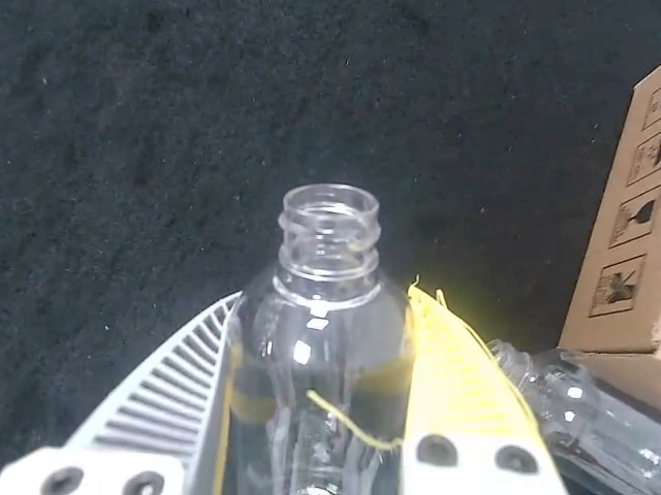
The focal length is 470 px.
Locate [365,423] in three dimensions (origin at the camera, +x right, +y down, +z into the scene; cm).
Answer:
(1.0, 3.8, 9.8)

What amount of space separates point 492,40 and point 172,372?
0.751 feet

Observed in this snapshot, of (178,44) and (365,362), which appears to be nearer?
(365,362)

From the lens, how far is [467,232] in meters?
0.21

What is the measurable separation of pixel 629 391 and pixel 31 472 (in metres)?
0.17

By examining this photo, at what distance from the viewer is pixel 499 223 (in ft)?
0.69

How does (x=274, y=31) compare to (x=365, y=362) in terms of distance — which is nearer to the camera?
(x=365, y=362)

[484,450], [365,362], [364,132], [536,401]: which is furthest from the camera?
[364,132]

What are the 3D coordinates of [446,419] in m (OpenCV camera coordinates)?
(0.024, 0.033, 0.088)

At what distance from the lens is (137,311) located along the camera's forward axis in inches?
7.12

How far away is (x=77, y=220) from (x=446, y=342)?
153 millimetres

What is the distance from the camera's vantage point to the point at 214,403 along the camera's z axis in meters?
0.09

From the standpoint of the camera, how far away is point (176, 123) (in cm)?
20.7

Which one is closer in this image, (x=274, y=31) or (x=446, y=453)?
(x=446, y=453)

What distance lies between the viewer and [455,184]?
0.21m

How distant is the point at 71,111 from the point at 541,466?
0.21m

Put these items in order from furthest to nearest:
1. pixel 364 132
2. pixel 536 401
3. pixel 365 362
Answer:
pixel 364 132
pixel 536 401
pixel 365 362

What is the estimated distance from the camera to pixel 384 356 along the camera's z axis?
10.1 centimetres

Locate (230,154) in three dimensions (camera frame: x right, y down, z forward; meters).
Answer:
(-0.038, -0.038, 0.205)

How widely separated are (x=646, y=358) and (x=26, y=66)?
26.2 cm

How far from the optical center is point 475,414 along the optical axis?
0.09 meters

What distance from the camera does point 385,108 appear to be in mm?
222

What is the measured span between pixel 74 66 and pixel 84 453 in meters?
0.19
